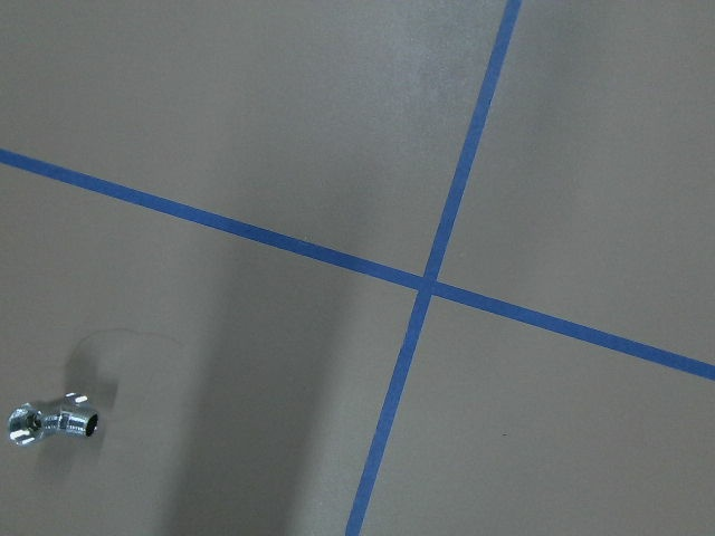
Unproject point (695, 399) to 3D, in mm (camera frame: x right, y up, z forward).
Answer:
(239, -94, 364)

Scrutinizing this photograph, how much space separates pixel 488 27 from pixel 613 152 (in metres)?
0.129

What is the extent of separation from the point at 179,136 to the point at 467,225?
0.723 ft

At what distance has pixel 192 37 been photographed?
1.252 feet

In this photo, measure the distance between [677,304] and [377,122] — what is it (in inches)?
9.91

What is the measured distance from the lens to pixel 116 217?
37.7 centimetres

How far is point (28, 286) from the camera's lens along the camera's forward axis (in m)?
0.377

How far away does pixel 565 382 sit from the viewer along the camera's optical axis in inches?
14.41

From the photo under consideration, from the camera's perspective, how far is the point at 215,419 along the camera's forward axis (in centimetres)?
37.0

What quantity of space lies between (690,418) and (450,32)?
32.6cm

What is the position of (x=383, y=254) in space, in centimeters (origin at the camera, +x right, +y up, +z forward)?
(1.9, 0.9, 37.2)

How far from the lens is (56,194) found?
1.243ft

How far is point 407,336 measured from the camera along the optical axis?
1.212 ft

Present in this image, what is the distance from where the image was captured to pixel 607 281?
1.208 ft

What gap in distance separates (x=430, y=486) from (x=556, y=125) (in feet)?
0.900

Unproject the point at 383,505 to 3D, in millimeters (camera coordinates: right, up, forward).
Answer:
(18, -169, 365)

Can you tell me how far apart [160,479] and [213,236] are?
0.179m

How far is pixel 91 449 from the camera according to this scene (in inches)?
14.59
